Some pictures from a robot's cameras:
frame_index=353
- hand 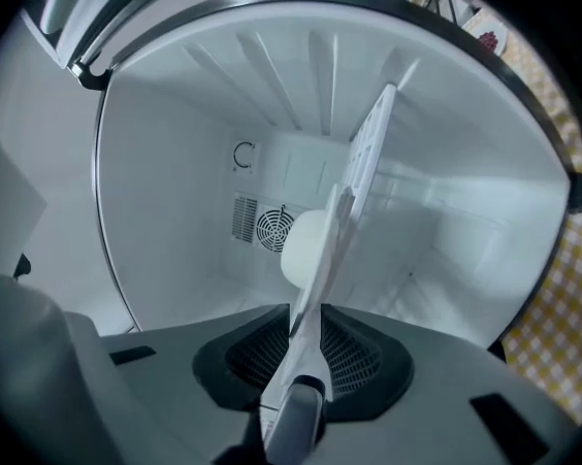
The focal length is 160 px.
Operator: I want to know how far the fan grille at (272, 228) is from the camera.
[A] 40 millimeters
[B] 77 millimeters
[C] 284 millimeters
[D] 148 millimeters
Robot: C
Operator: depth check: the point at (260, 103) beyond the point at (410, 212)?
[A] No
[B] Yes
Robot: A
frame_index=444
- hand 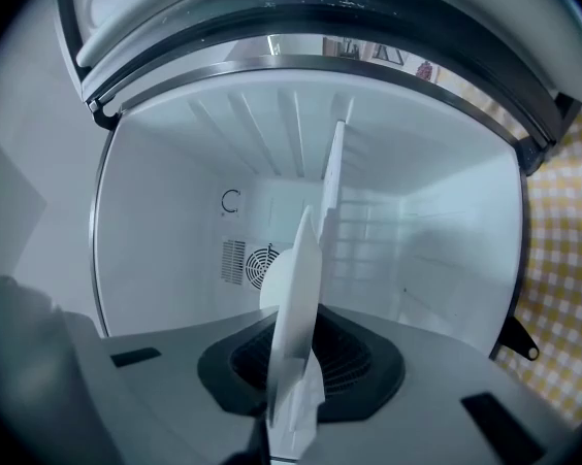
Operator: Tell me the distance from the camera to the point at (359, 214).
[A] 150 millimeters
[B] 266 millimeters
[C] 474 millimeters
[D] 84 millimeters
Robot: B
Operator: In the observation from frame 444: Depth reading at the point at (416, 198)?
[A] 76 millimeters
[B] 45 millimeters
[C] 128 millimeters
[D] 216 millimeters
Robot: D
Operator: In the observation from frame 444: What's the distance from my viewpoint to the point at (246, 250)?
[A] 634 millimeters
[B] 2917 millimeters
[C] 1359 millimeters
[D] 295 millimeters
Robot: D
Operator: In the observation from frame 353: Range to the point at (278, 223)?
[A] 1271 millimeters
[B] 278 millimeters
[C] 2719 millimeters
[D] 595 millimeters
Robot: B
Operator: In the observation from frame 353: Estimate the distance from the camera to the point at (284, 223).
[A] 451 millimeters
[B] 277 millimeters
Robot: B
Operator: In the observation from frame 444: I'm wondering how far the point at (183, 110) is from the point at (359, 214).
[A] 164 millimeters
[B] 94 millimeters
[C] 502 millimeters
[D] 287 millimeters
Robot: D
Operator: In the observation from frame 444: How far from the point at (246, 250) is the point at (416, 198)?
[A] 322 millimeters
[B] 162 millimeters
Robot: A
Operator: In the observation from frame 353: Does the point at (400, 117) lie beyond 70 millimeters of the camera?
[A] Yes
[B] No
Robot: A
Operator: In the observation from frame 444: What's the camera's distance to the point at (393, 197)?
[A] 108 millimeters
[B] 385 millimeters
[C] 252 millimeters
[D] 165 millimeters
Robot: C
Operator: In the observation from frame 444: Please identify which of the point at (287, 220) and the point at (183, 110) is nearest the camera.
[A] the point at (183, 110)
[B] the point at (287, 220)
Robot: A
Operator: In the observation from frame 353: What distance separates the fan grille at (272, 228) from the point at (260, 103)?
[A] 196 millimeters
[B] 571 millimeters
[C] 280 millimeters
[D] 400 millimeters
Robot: A
